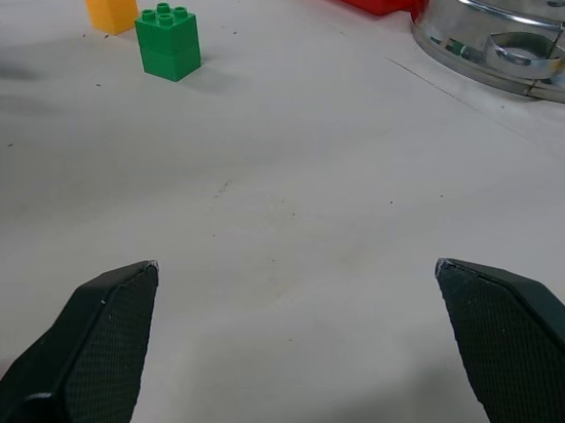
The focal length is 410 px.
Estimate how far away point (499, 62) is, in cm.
30.5
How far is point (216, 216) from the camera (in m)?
0.20
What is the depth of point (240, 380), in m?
0.14
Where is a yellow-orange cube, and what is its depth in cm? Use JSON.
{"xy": [109, 4], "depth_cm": 32.5}
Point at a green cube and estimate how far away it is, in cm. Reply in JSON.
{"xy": [167, 44], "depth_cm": 27.5}
